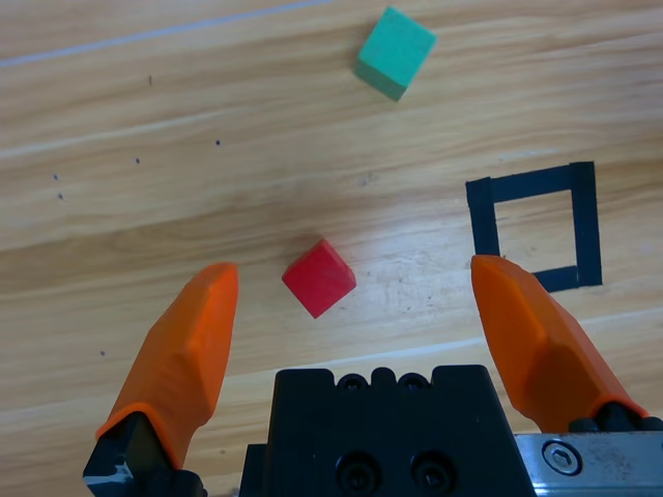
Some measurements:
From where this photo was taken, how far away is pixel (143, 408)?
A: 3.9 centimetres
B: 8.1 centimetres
B
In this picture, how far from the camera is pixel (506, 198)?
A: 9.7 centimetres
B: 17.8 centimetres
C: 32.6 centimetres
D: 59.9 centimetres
C
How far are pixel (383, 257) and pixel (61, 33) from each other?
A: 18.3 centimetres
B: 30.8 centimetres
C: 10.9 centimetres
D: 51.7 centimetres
B
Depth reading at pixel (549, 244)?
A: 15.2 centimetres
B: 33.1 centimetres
B
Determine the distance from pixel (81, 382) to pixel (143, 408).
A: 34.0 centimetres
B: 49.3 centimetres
A
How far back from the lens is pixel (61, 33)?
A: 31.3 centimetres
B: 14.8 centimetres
A
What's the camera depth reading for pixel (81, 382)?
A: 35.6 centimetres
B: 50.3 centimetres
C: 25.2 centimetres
A
